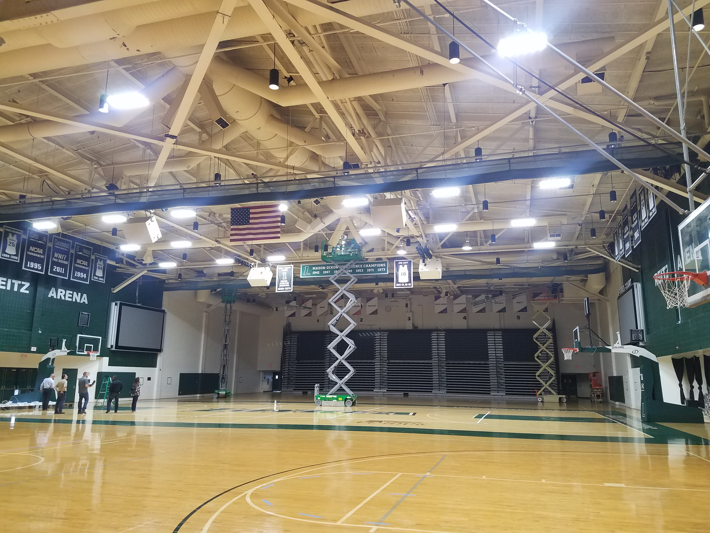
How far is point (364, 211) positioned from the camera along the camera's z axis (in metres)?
17.9

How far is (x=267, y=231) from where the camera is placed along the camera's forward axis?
15203 millimetres

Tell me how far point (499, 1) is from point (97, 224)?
19.4 m

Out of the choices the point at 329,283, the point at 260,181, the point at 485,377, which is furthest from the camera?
the point at 485,377

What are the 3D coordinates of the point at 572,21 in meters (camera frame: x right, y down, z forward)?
(4.33, -4.87, 9.90)

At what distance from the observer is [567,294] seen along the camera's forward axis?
3075cm

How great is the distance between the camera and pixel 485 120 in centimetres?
1345

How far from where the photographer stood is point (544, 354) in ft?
110

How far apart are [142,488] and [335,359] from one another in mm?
31703

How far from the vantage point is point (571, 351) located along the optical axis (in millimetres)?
21688

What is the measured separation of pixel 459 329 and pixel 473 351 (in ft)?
6.05

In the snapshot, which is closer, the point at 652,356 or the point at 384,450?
the point at 384,450

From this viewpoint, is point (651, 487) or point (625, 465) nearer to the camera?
point (651, 487)

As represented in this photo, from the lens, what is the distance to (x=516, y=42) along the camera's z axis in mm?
6188

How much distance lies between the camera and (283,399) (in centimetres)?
2956

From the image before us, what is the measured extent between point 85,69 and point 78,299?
16.0 meters

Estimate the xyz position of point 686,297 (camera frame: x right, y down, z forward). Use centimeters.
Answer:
(562, 52, 842)

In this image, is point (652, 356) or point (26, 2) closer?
point (26, 2)

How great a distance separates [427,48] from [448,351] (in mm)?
29530

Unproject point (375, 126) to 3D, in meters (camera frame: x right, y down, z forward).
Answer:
(0.59, -4.02, 14.27)

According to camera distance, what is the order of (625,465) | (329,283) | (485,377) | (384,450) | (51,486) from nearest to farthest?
(51,486)
(625,465)
(384,450)
(329,283)
(485,377)

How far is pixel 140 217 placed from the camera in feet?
49.2

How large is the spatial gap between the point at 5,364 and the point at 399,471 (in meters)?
19.7
